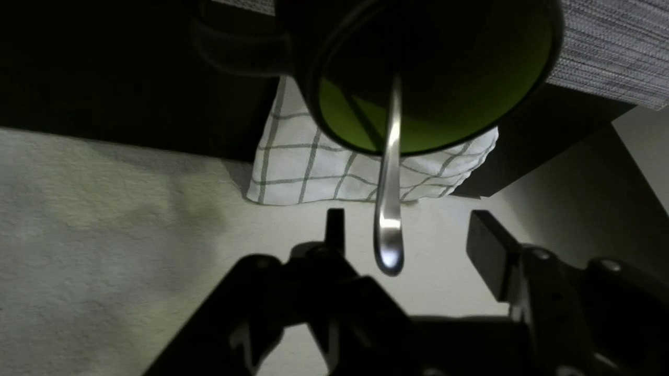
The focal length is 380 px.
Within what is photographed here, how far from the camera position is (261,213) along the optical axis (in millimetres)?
339

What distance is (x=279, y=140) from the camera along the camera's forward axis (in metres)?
0.297

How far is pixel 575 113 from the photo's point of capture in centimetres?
35.4

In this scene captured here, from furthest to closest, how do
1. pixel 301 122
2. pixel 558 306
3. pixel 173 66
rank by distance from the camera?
pixel 301 122 > pixel 173 66 > pixel 558 306

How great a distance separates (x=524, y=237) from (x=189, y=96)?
0.441 meters

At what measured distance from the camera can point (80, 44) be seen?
22.2cm

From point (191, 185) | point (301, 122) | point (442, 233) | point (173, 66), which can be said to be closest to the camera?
point (173, 66)

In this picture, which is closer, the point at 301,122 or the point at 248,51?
the point at 248,51

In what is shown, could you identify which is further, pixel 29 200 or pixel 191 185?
pixel 191 185

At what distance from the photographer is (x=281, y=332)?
4.69 inches

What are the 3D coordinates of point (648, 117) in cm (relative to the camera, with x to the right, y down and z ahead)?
(35.2, -8.1, 43.3)

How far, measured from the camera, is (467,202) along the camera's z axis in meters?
0.486

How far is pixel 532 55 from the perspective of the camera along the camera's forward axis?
0.445 feet

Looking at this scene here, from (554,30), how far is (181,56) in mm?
205

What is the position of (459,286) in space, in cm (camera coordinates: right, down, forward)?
(13.2, 10.4, 41.3)

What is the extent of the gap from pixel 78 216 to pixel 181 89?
11.5 cm

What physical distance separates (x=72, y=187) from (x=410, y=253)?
30.3 centimetres

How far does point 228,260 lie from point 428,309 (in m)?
0.203

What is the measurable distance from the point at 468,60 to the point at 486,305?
1.098 feet

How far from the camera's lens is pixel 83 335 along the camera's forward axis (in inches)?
9.34

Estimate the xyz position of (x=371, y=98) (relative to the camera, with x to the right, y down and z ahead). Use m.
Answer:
(0.015, -0.039, 0.166)

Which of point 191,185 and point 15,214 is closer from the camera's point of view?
point 15,214

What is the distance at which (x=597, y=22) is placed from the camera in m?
0.259
